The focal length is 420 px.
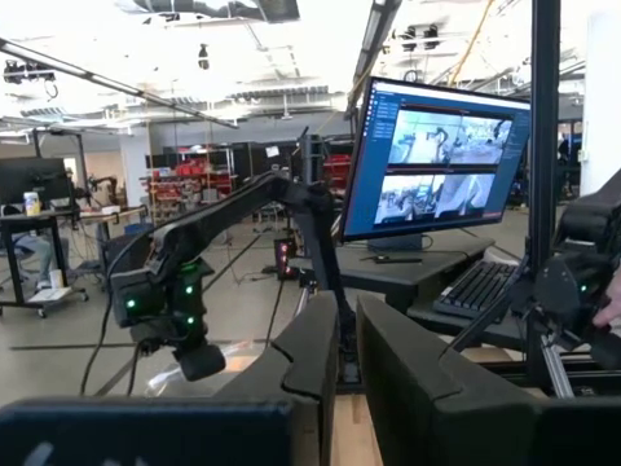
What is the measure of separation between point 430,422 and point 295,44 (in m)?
4.554

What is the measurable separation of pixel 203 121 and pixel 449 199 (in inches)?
162.17

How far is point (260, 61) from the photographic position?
443.2cm

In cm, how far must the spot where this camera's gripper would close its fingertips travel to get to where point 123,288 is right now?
54.0

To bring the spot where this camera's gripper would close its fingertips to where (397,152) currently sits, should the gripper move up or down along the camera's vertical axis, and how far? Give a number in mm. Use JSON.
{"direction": "up", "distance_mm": 196}

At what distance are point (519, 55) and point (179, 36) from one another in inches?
130.62

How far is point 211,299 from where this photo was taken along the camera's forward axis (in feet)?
10.527

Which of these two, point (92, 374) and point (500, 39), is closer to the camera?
point (92, 374)

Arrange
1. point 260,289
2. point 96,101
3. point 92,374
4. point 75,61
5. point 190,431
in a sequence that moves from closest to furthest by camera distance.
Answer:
1. point 190,431
2. point 92,374
3. point 260,289
4. point 75,61
5. point 96,101

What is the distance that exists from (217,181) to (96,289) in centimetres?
169.1

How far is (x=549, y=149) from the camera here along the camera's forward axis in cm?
54.2

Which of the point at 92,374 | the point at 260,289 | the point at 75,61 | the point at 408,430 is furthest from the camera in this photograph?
the point at 75,61

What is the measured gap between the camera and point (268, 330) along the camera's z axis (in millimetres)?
2676

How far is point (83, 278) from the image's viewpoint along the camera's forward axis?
378.4cm

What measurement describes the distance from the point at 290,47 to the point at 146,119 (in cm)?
178.4

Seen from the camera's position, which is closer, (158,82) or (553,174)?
(553,174)

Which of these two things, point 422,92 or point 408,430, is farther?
point 422,92

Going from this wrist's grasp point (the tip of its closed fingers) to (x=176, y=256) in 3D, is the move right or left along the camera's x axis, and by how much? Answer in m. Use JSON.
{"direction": "left", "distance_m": 0.200}

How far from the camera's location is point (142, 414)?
35mm

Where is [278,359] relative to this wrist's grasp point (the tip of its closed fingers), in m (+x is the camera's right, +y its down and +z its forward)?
(-0.015, 0.001, -0.039)

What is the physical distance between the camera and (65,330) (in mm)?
2846

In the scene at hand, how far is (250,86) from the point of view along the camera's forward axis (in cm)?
450.4

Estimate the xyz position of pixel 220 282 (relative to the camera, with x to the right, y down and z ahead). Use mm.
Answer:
(-758, 419, 3522)

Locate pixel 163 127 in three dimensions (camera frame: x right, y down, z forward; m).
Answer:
(-1.656, -1.189, 4.709)

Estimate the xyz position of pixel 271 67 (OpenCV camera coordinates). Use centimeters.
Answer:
(-42.2, -175.7, 446.7)

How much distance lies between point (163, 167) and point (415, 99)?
168.51 inches

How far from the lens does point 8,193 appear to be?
333.7 cm
